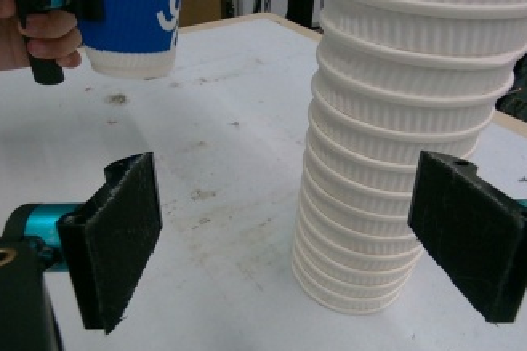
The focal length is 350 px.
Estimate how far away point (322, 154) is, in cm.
16.4
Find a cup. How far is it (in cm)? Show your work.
Pixel: (132, 39)
Edge pixels: (84, 39), (177, 39)
Apparent size = 177 - 84 = 93 px
Actual size ≈ 5.8 cm
Distance = focal length * actual size / apparent size = 350 * 5.8 / 93 = 21.8 cm
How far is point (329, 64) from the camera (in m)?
0.139
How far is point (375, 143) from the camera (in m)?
0.139
